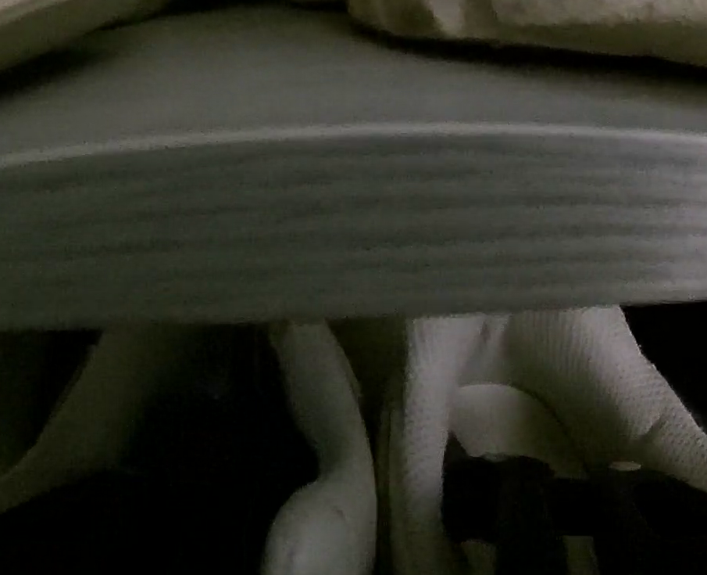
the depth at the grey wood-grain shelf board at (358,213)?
The grey wood-grain shelf board at (358,213) sits about 5.4 cm away.

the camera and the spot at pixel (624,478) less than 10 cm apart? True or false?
True.

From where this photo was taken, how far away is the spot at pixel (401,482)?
9.5 cm from the camera.

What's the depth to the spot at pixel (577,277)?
Maybe 6.0 cm.

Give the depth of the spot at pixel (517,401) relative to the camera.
11.2 cm.

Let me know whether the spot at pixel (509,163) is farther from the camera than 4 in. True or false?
False.

